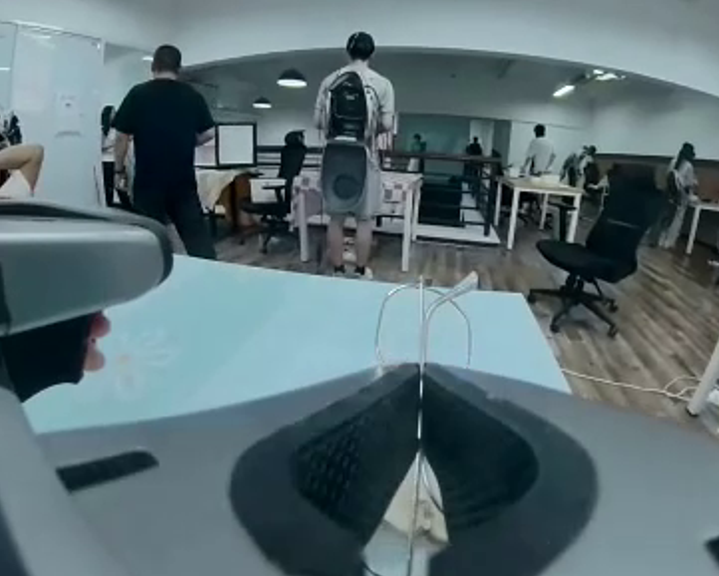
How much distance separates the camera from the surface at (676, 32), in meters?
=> 1.361
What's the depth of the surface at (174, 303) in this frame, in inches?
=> 20.8
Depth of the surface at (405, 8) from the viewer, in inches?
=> 89.4
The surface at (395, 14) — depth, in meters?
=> 2.331
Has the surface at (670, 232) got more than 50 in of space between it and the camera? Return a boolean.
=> true
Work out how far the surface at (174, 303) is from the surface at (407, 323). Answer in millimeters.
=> 413
